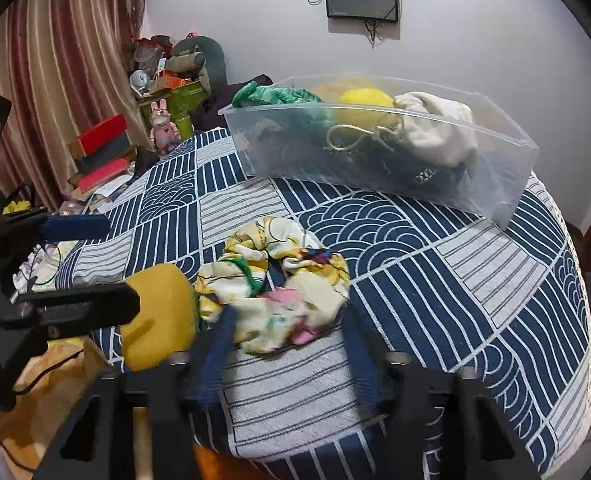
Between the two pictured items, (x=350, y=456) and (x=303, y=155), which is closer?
(x=350, y=456)

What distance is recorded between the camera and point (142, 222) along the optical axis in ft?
0.712

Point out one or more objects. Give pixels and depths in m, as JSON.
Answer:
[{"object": "counter", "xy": [473, 274], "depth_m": 0.125}]

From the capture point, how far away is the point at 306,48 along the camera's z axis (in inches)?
46.28

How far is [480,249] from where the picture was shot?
137 mm

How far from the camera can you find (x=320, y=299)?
0.368 feet

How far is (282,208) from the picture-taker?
193 mm

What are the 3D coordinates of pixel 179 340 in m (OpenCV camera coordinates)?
(-0.051, 0.045, 0.095)

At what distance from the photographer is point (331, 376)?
97 mm

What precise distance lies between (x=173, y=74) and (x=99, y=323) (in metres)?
1.868

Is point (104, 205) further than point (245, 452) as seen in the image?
Yes

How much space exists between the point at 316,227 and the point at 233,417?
0.424 feet

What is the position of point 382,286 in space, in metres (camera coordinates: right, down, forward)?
(0.049, 0.026, 0.129)

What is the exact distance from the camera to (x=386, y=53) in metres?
1.036

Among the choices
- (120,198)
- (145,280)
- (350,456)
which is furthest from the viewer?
(120,198)

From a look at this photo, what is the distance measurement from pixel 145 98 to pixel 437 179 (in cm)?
179.6

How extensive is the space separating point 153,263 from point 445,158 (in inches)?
9.08

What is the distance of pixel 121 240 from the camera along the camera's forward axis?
202 millimetres
